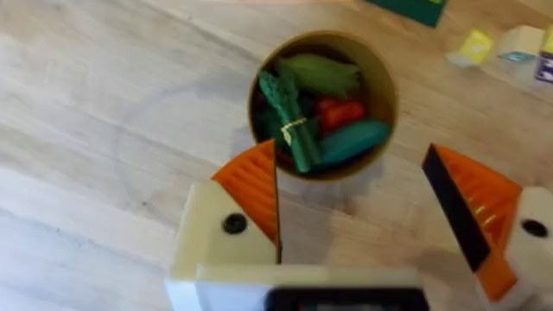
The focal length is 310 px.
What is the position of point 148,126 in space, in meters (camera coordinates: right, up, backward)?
(-0.151, 0.038, -0.377)

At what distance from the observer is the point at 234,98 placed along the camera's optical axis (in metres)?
0.382

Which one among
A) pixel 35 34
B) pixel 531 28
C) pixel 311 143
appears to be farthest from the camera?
pixel 531 28

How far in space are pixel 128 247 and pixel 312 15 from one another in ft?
1.174

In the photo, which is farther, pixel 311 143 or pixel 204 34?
pixel 204 34

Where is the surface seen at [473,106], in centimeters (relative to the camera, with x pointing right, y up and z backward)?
(25.4, 6.6, -40.1)

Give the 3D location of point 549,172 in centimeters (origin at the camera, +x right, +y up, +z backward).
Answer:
(35.9, -1.8, -41.0)

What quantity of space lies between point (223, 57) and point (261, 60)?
0.046m

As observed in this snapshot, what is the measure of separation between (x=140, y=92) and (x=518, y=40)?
47.4cm

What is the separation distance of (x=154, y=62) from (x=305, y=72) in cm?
18.1

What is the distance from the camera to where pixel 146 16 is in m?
0.373

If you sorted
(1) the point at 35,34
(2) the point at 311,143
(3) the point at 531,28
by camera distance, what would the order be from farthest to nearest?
(3) the point at 531,28, (1) the point at 35,34, (2) the point at 311,143

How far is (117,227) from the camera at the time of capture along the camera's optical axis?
1.241 feet

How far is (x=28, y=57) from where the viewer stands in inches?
14.45

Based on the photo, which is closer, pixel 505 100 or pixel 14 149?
pixel 14 149

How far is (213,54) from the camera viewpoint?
37.9 cm

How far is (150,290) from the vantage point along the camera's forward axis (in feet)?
1.255

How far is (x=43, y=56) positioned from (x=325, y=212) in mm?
384

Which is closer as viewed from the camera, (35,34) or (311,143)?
(311,143)

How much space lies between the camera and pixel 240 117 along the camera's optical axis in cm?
38.3

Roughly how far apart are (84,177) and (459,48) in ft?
1.590

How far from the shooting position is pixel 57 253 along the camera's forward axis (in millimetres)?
375

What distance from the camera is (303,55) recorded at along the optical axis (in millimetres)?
350
